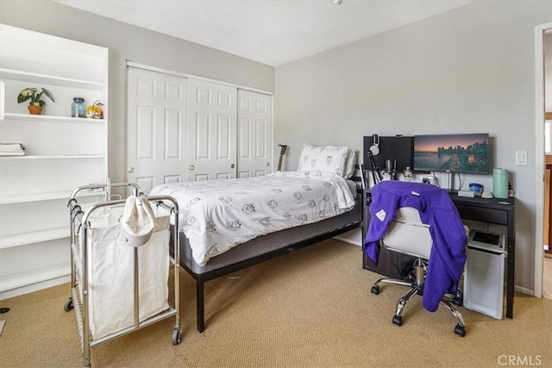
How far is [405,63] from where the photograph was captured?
306 centimetres

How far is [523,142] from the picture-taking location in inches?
92.2

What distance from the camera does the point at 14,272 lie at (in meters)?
2.44

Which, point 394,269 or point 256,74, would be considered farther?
point 256,74

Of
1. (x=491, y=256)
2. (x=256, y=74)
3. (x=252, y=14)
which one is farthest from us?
(x=256, y=74)

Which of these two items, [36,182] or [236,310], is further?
[36,182]

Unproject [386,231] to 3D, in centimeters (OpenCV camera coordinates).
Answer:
(80, 34, 201)

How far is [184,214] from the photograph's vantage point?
204 cm

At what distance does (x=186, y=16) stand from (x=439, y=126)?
2.83m

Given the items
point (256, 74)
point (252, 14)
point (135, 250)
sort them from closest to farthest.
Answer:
point (135, 250) < point (252, 14) < point (256, 74)

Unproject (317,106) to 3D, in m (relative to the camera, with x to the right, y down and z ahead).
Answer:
(0.59, -1.10, 3.96)

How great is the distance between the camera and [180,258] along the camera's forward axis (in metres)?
2.14

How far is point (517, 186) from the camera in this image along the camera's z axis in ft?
7.81

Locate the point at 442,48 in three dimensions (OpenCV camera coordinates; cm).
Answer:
(166, -135, 277)

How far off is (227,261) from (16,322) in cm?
151

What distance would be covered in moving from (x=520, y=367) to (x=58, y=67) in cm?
410

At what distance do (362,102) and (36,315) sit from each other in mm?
3716

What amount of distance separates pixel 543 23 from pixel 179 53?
354 cm

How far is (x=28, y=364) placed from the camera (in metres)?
1.55

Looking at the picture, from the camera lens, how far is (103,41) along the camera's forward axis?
9.29 feet

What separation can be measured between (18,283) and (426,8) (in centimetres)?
442

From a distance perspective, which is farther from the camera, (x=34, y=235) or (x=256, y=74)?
(x=256, y=74)

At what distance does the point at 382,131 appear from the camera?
3266mm
